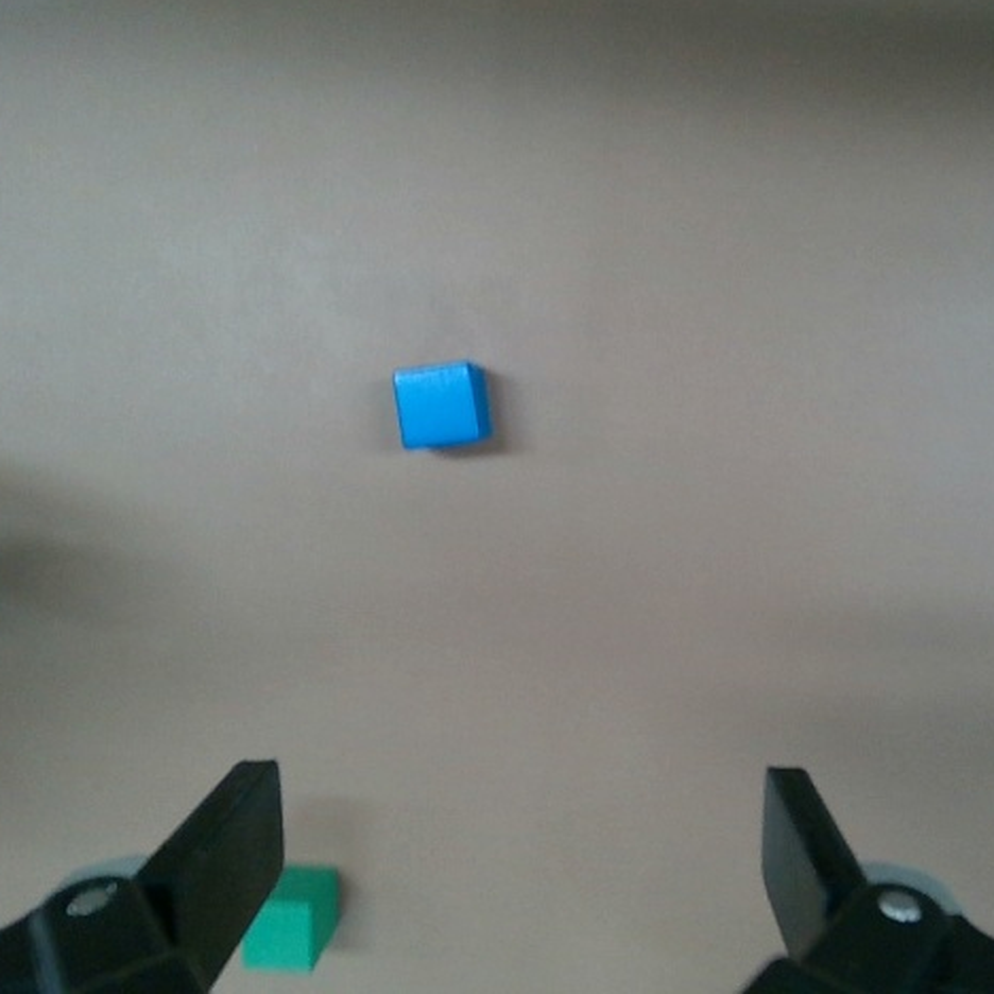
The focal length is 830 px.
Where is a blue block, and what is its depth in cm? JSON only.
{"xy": [440, 400], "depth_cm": 51.0}
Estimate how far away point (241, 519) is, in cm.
57.2
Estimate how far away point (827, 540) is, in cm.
55.1
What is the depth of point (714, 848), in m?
0.57
